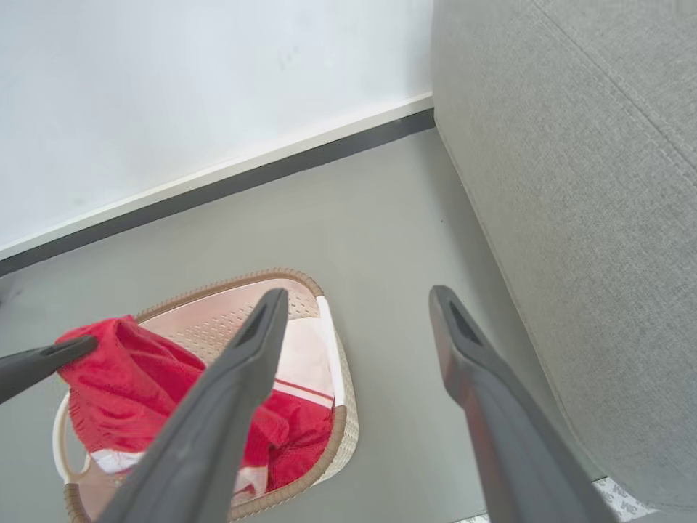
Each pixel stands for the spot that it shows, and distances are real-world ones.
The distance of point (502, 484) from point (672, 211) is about 183 mm.
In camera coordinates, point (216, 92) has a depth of 600 mm.
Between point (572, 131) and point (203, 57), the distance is 539 mm.
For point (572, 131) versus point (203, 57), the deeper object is point (203, 57).
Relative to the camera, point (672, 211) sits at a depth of 164 mm.
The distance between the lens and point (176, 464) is 62 mm.
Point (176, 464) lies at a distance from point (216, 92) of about 646 mm.
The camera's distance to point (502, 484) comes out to 58 mm.
